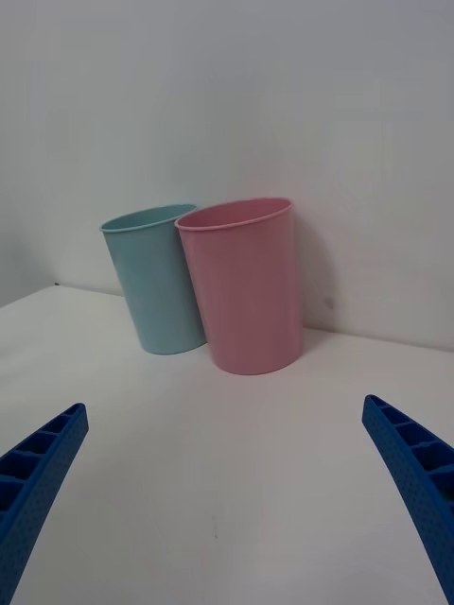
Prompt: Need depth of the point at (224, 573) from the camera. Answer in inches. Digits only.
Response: 11.7

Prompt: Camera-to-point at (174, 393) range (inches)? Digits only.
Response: 21.0

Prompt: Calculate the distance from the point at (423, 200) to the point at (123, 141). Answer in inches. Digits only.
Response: 21.4

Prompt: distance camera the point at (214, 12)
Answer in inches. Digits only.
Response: 19.9

